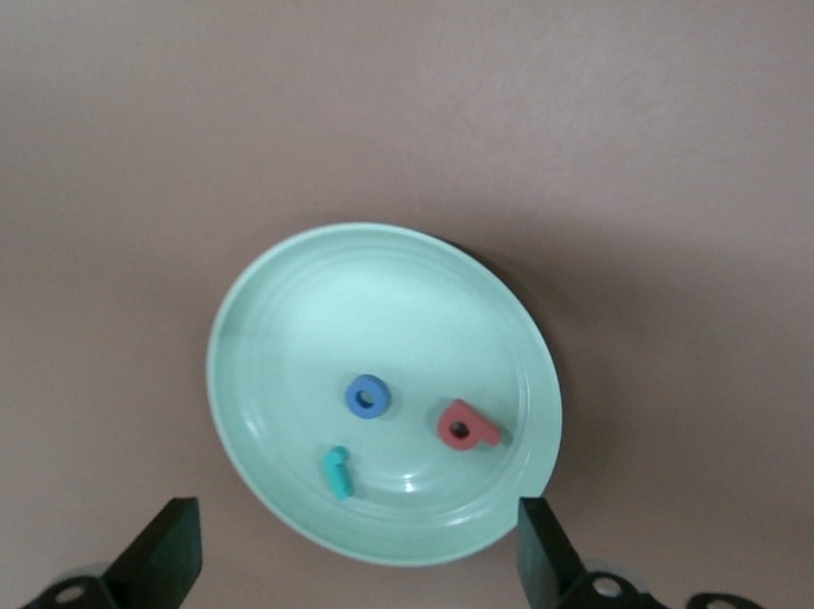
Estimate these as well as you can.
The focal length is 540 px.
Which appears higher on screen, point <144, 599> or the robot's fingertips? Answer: the robot's fingertips
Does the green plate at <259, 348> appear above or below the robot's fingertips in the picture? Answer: above
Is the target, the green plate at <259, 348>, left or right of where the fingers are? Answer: left
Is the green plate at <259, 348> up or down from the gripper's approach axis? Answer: up
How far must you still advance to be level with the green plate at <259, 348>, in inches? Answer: 6.1 in
